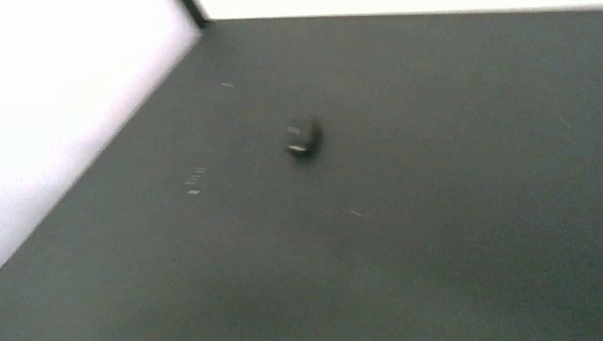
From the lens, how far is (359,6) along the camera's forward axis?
24.83 inches

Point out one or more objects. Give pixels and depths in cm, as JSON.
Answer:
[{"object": "black case", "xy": [303, 138], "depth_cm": 48.3}]

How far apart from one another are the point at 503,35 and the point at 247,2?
493mm

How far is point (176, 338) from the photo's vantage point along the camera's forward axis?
1.312 feet

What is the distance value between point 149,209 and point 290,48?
0.360 meters

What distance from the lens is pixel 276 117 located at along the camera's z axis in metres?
0.556

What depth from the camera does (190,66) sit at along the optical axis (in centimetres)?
74.5

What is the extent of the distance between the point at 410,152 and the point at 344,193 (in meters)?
0.092

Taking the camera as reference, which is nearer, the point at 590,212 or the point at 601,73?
the point at 590,212

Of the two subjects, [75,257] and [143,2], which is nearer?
[75,257]

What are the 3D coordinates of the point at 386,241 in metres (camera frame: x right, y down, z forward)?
(0.088, 0.074, 0.378)

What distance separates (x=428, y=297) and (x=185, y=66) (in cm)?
64.2

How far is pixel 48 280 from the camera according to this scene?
52.6 centimetres

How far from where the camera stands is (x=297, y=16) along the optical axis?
2.337ft

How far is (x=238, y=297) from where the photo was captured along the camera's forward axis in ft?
1.322

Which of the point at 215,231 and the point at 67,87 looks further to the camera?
the point at 67,87

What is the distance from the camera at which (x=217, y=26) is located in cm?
80.9

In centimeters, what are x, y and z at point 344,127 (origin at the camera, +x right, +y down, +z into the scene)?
(5.9, -5.8, 49.3)
